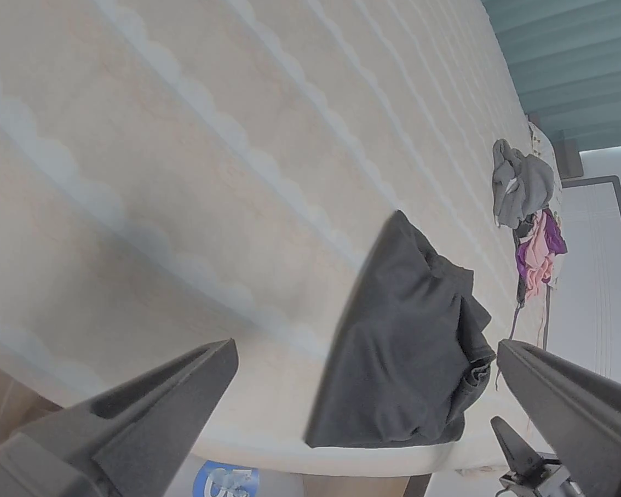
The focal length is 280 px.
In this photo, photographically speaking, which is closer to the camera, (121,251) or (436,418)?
(121,251)

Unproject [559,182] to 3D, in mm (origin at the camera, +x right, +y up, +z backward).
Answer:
(1276, 312, -1086)

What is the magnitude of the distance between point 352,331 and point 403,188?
0.507ft

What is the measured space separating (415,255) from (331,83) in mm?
173

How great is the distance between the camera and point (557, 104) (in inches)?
44.32

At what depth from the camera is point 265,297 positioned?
0.591 ft

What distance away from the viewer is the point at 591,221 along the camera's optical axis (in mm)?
985

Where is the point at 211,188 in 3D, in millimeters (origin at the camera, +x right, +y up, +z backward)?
(-57, 33, -158)

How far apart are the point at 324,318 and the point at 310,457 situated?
0.113m

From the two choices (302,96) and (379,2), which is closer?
(302,96)

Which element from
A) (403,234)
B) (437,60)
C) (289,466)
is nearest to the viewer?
(289,466)

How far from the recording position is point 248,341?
172 millimetres

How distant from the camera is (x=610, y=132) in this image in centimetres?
101.9

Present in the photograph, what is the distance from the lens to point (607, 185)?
985 mm

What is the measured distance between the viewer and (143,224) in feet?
0.444

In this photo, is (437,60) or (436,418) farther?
(437,60)

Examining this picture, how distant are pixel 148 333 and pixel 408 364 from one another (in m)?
0.215

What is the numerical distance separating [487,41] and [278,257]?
101.6 cm

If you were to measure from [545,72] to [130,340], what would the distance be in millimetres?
1902

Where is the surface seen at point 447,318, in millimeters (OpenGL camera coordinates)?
(151, -83, -296)

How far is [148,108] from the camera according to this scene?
5.22 inches

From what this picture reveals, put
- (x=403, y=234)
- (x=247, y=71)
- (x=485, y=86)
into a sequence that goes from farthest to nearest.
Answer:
(x=485, y=86) → (x=403, y=234) → (x=247, y=71)

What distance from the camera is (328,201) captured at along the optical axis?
21.4 centimetres
